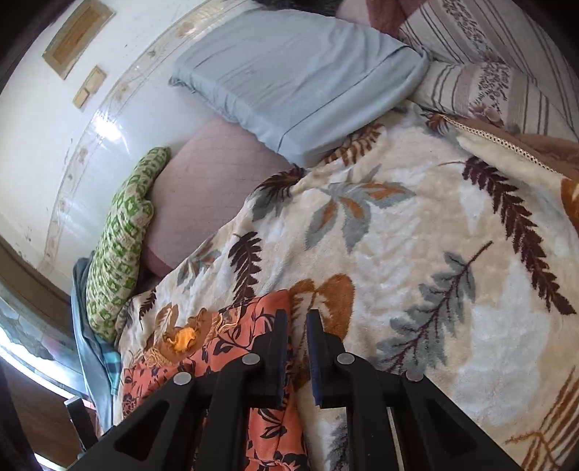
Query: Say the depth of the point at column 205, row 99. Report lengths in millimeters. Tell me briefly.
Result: Roughly 454 millimeters.
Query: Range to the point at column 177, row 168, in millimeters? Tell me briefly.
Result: Approximately 509 millimeters.
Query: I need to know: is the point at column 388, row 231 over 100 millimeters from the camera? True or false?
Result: true
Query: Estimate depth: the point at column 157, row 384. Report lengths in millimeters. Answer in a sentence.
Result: It's 272 millimeters away.
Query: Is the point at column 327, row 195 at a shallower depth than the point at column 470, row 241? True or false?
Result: false
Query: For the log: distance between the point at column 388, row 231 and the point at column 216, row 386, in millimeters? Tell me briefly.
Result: About 233 millimeters, straight-line.
